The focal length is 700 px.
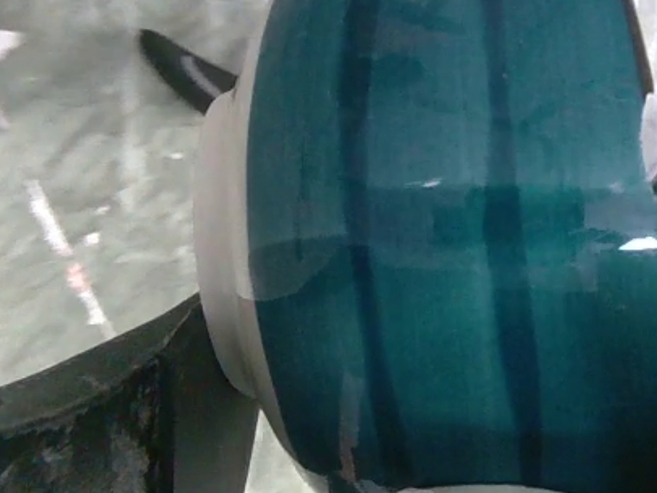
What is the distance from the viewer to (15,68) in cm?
20.0

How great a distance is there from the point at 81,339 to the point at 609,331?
19.0 centimetres

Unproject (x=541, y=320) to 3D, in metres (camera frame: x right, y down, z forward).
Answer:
(0.024, 0.008, 0.076)

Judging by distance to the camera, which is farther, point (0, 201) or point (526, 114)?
point (0, 201)

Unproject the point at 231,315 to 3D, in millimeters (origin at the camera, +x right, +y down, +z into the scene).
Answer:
(-12, 9, 96)

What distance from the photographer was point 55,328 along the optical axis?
0.226 m

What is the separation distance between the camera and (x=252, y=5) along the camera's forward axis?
0.245m

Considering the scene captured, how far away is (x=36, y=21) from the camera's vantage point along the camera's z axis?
0.201 metres

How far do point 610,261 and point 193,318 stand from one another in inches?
2.45

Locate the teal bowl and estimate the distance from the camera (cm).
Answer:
[458, 227], 7.6 cm

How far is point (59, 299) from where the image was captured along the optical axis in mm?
224

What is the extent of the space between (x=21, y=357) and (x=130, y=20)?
102 mm

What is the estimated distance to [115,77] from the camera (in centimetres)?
21.9

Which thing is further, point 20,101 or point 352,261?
point 20,101

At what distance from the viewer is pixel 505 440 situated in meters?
0.081

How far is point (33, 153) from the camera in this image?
209 millimetres

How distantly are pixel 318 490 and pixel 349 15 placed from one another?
0.064 metres
